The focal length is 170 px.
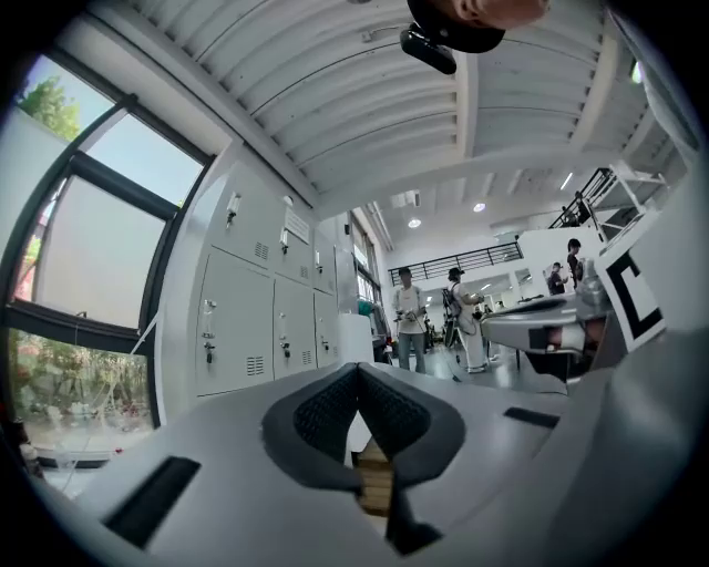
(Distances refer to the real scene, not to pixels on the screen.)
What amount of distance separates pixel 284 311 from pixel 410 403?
2.352ft

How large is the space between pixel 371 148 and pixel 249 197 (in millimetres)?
1541

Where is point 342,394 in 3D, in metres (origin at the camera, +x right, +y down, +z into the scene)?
(-0.007, 0.067, 0.089)

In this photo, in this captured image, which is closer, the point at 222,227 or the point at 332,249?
the point at 222,227

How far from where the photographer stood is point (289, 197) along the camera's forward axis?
93.2cm

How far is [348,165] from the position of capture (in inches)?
66.82

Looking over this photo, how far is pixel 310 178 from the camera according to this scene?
71.48 inches

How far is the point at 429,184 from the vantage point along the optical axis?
1693mm

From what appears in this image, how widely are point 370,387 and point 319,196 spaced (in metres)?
2.35

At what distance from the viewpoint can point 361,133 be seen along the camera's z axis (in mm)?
1336

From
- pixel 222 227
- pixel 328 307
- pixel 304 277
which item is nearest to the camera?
pixel 222 227

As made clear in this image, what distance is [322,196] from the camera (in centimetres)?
203.8

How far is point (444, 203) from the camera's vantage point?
17.877 feet

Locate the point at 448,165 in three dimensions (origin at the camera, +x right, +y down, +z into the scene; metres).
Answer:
(1.005, -1.261, 1.449)

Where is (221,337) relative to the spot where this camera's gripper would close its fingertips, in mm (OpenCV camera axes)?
(-409, 112, 300)

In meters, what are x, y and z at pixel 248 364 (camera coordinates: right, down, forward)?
(-0.353, 0.276, 0.469)

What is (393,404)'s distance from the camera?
7.1 cm

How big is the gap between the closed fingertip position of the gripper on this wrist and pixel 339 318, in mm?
1119

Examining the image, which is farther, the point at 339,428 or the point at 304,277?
the point at 304,277

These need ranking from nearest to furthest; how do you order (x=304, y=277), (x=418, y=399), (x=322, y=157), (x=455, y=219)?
(x=418, y=399)
(x=304, y=277)
(x=322, y=157)
(x=455, y=219)

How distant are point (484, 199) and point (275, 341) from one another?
7936mm

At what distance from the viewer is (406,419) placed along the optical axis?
63 millimetres

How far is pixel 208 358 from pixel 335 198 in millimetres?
2042

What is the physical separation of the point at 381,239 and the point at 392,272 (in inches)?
56.31

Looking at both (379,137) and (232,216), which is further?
(379,137)

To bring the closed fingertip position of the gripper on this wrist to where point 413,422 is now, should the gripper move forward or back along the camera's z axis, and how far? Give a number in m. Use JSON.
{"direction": "back", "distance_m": 0.051}

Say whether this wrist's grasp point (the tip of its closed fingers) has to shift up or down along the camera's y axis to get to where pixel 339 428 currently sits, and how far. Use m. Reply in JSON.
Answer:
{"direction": "down", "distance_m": 0.034}
